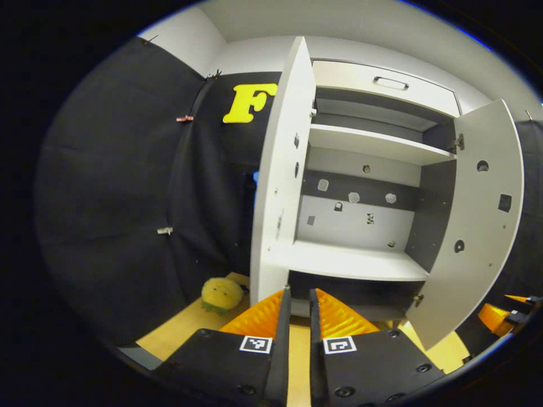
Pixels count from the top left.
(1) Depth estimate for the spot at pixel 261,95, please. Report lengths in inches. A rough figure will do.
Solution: 32 in.
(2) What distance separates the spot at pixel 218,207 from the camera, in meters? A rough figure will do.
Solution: 0.92 m.
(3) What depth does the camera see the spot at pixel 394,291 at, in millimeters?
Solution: 552 mm.
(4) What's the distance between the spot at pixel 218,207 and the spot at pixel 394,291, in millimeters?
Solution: 961 mm.
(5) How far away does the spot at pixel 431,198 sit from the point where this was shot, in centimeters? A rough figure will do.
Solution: 46 cm.
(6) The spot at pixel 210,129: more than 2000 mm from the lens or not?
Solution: No.
